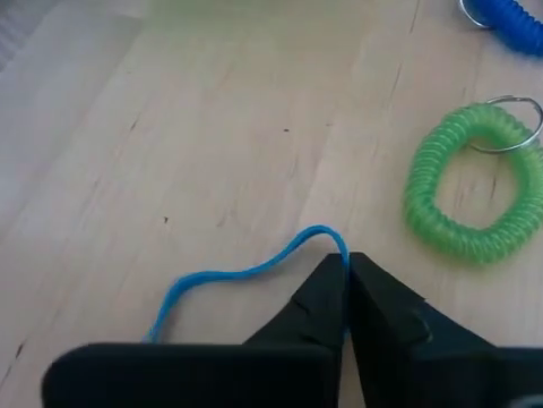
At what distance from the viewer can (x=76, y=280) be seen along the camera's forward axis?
0.103 m

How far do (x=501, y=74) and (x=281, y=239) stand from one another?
0.083 m

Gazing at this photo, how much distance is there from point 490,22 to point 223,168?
9.6 cm

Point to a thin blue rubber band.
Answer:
(240, 272)

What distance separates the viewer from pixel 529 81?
101mm

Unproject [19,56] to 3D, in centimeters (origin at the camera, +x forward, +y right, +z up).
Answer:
(13.6, -8.6, 5.1)

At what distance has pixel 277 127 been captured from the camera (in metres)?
0.110

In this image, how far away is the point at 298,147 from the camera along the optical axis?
0.106m

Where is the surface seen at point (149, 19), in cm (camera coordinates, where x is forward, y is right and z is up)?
(13.3, -4.2, 6.4)

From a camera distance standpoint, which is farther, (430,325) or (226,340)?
(226,340)

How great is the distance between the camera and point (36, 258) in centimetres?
10.7

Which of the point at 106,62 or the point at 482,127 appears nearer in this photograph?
the point at 482,127

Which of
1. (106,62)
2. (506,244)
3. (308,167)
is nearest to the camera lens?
(506,244)

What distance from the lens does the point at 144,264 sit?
0.102m

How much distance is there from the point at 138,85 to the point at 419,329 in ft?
0.356

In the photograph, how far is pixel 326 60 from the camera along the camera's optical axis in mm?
115

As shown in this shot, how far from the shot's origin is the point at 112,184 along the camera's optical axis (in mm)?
111
